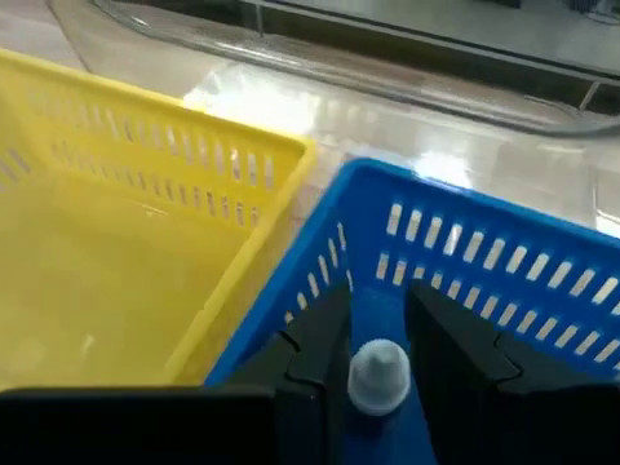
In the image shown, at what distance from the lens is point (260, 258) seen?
0.121 meters

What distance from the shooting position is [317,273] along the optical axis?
4.97 inches

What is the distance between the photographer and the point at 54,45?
296mm

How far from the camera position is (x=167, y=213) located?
7.62 inches

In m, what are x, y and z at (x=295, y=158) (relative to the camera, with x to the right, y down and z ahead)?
(-0.005, -0.026, 0.146)

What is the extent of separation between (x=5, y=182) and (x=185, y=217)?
79 mm

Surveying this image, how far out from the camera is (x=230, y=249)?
0.181m

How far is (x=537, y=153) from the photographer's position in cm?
22.3

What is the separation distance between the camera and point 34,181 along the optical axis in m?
0.202

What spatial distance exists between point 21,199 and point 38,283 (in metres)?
0.046

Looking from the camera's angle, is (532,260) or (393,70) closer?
(532,260)

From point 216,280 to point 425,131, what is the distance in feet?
0.469

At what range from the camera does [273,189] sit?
0.160 metres

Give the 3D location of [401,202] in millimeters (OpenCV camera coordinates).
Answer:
(30, -10, 136)

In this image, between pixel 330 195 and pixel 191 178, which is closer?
pixel 330 195

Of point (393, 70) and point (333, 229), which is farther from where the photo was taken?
point (393, 70)

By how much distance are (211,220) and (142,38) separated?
19.1 centimetres

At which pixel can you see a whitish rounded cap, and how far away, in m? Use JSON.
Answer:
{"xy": [377, 375], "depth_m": 0.108}
